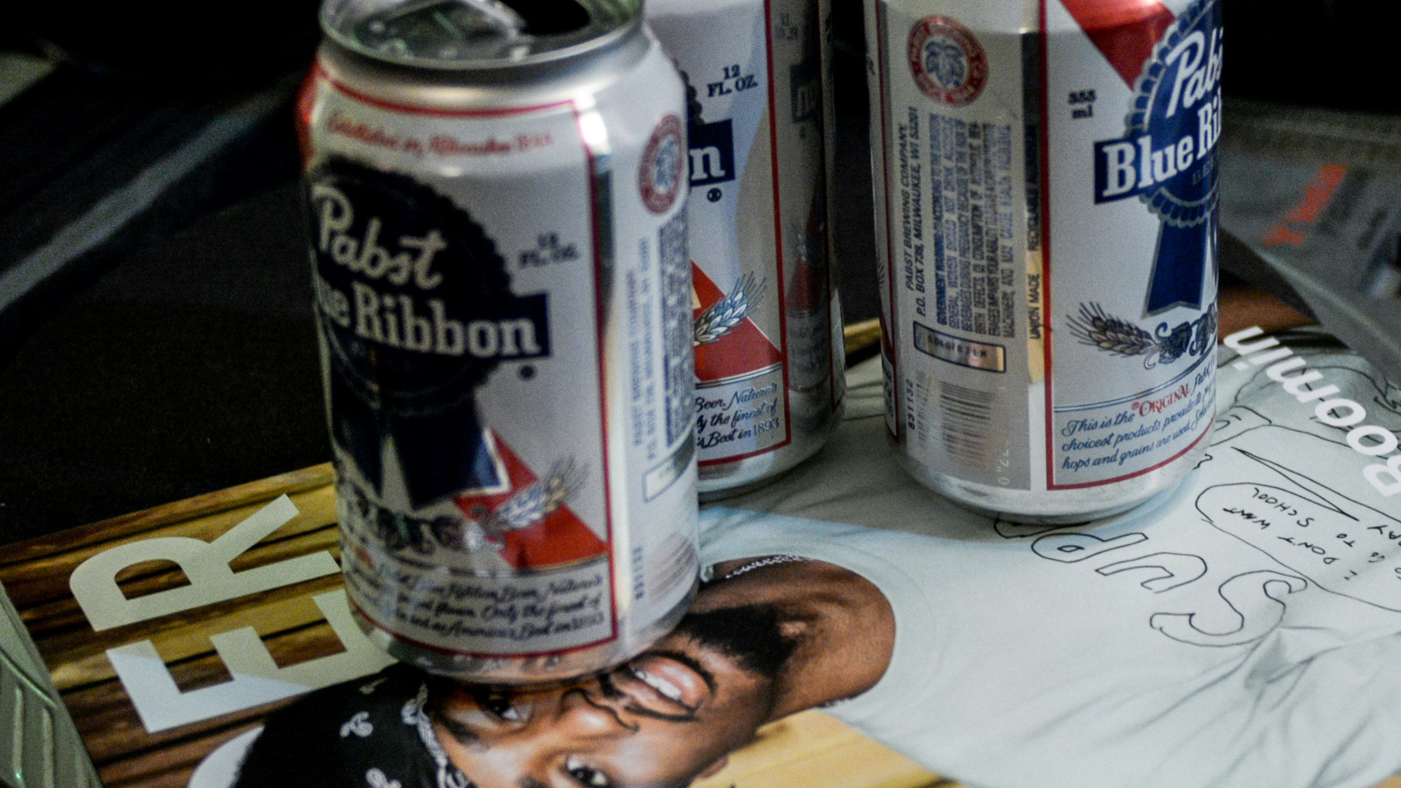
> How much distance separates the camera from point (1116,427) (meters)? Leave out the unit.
0.62
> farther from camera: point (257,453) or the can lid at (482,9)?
point (257,453)
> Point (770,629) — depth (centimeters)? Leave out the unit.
62
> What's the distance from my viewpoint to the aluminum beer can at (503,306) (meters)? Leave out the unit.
0.55
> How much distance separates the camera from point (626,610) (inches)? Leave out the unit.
23
